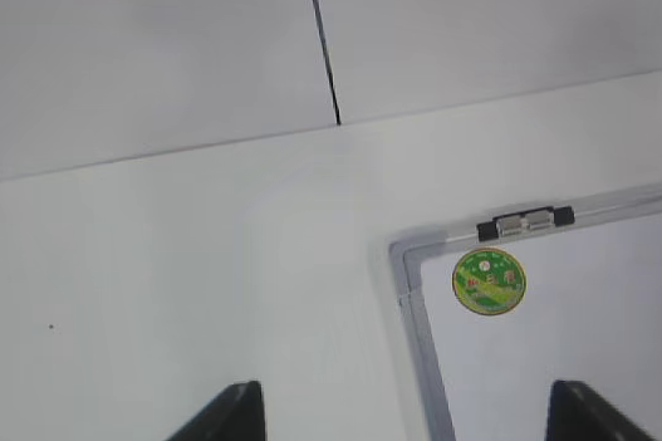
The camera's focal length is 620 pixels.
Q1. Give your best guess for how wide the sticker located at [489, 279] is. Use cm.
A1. 5.3 centimeters

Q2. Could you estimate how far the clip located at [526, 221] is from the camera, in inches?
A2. 18.4 inches

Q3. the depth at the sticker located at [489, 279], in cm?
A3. 45.4 centimeters

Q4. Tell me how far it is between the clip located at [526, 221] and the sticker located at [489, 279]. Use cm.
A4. 5.5 centimeters

